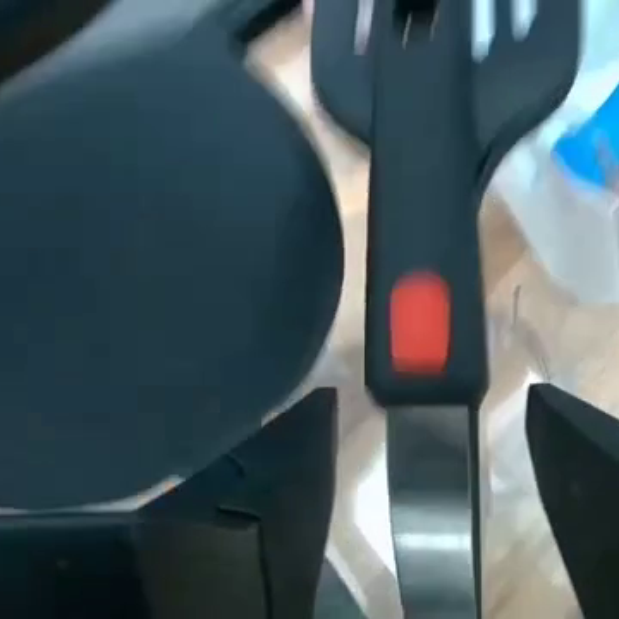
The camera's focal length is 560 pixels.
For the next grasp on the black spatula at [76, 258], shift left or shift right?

Left

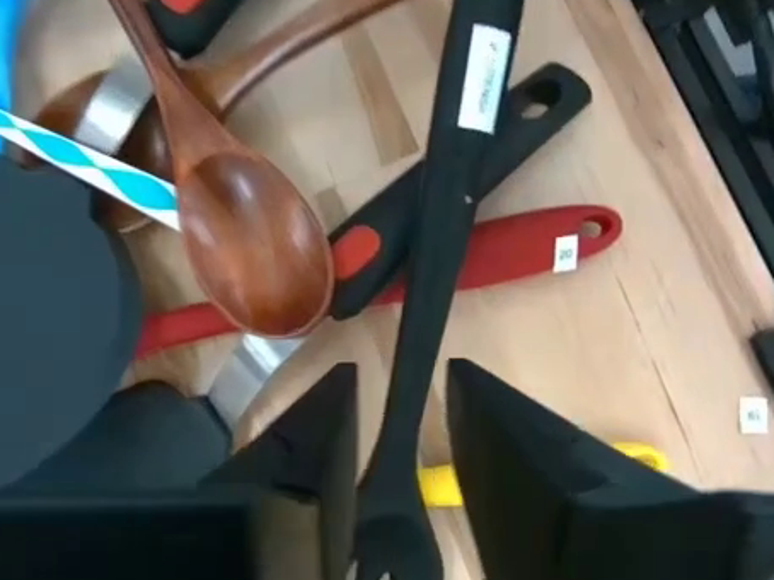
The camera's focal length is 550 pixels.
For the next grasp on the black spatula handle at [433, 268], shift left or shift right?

Right

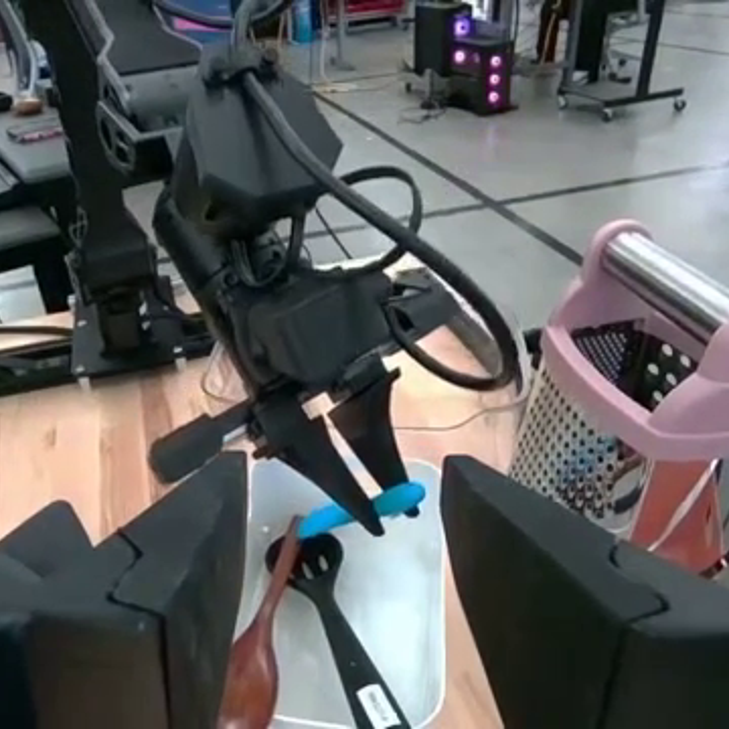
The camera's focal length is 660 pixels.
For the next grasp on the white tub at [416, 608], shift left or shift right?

Right

